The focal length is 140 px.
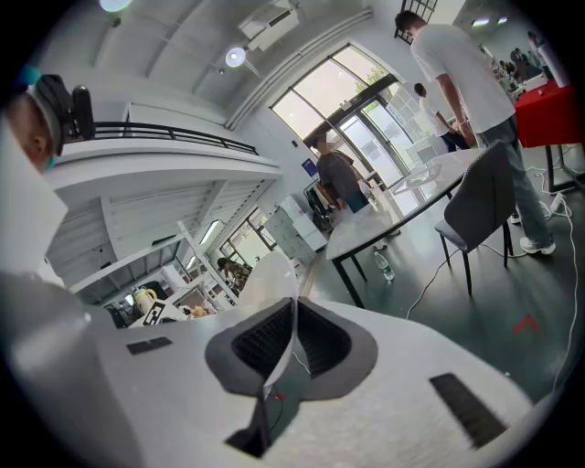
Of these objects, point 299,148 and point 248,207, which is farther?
point 248,207

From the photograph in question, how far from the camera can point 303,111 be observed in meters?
3.447

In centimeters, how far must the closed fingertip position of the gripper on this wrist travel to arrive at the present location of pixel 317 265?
324.7

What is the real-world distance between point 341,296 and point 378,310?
0.690 m

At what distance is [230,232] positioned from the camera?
5463mm

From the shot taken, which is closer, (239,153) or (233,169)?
(233,169)

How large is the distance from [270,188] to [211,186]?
200.4 centimetres

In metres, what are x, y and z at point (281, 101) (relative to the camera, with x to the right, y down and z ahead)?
(-0.379, -4.131, 3.508)

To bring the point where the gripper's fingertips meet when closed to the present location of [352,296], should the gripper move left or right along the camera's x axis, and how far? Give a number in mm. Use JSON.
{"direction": "right", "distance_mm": 378}

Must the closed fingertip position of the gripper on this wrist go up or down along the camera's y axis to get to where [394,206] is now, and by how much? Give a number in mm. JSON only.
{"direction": "up", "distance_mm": 196}

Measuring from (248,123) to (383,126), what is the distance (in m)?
4.076

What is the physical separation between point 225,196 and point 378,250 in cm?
357.8

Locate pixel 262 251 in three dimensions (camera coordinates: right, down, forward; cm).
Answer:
(-123.4, 88.1, 539.1)

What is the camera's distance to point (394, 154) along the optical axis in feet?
9.775

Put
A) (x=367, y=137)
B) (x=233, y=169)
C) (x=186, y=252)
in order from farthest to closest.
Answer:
(x=186, y=252) → (x=367, y=137) → (x=233, y=169)

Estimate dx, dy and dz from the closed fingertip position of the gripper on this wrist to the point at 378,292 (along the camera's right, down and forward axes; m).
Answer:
(0.817, 0.540, 1.022)

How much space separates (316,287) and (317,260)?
4.415 ft

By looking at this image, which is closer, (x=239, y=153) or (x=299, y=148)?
(x=239, y=153)

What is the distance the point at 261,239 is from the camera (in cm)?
523.1

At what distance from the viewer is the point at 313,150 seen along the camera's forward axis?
3.703 m

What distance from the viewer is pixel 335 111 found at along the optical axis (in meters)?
3.093

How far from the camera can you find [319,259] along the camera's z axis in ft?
11.658

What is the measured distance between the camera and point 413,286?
0.885 m

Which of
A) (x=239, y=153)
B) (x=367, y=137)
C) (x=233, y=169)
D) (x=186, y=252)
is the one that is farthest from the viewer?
(x=186, y=252)

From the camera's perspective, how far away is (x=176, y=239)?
103.7 cm

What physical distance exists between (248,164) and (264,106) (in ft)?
8.495

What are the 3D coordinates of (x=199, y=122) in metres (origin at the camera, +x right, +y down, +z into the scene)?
(-2.475, -2.842, 2.664)
